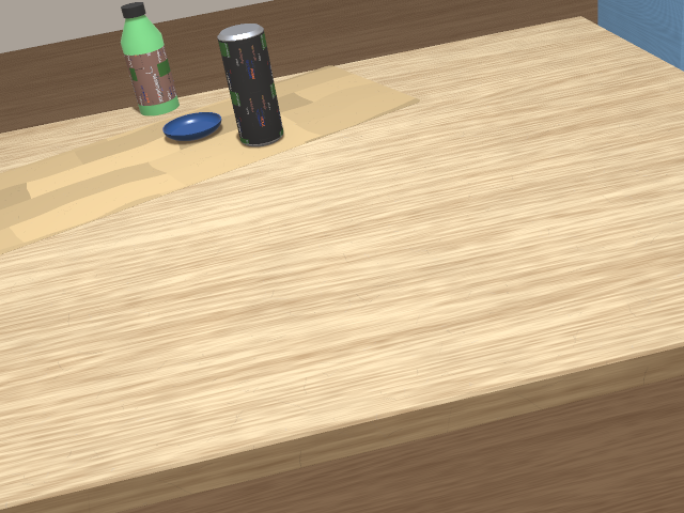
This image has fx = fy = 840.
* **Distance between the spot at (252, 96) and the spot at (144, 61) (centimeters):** 23.1 centimetres
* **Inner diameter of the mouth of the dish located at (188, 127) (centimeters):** 7.2 centimetres
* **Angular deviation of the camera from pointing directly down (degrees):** 60°
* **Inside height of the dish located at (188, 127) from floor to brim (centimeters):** 1.0 centimetres
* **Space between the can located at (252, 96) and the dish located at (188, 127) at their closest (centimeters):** 4.2 centimetres
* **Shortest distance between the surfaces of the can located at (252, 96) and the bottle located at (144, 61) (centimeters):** 17.8 centimetres
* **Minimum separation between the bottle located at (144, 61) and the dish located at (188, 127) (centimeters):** 6.9 centimetres
